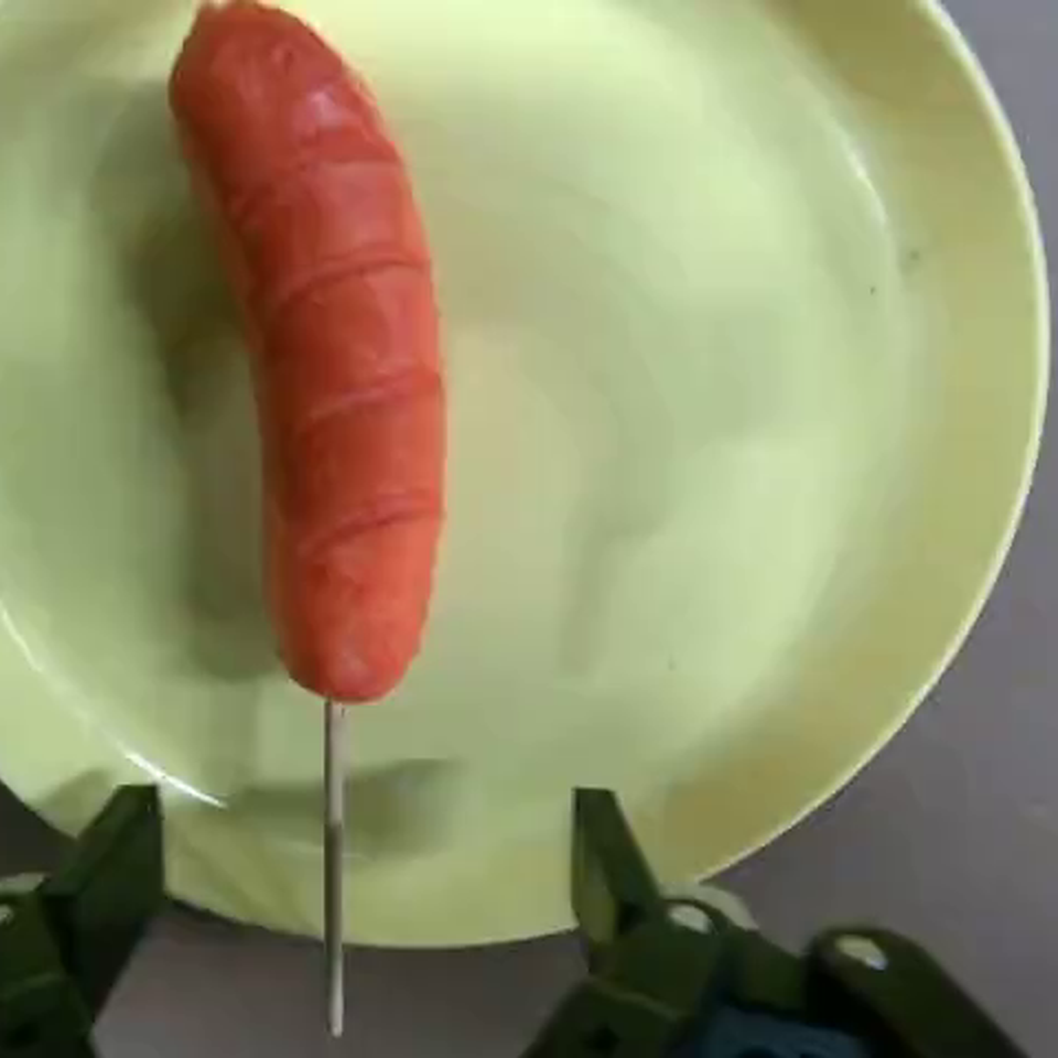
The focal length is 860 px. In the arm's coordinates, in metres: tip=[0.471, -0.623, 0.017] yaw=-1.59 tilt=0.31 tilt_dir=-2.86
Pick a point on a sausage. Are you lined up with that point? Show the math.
Sausage: pixel (327, 355)
Spot straight below the gripper: (368, 760)
Error right in the image ≈ -0.004 m
Error up in the image ≈ 0.086 m
Image right, in the arm's axes = (cos(yaw), sin(yaw)) = (cos(-1.59), sin(-1.59)) = (-0.019, -1.000)
Image up, in the arm's axes = (-sin(yaw), cos(yaw)) = (1.000, -0.019)
Move = error right × image right + error up × image up = -0.004 × (-0.019, -1.000) + 0.086 × (1.000, -0.019) = (0.086, 0.002) m
New position = tip + move = (0.471, -0.623) + (0.086, 0.002) = (0.557, -0.621) m
Distance to move = √(0.086² + 0.002²) = 0.086 m
Lined up (within 0.02 m)? 0.086 ≥ 0.02, so no
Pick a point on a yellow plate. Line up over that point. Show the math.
Yellow plate: pixel (765, 441)
Spot straight below the gripper: (368, 760)
Error right in the image ≈ 0.072 m
Error up in the image ≈ 0.064 m
Image right, in the arm's axes = (cos(yaw), sin(yaw)) = (cos(-1.59), sin(-1.59)) = (-0.019, -1.000)
Image up, in the arm's axes = (-sin(yaw), cos(yaw)) = (1.000, -0.019)
Move = error right × image right + error up × image up = 0.072 × (-0.019, -1.000) + 0.064 × (1.000, -0.019) = (0.063, -0.073) m
New position = tip + move = (0.471, -0.623) + (0.063, -0.073) = (0.534, -0.696) m
Distance to move = √(0.063² + (-0.073)²) = 0.096 m
Lined up already (within 0.02 m)? 0.096 ≥ 0.02, so no
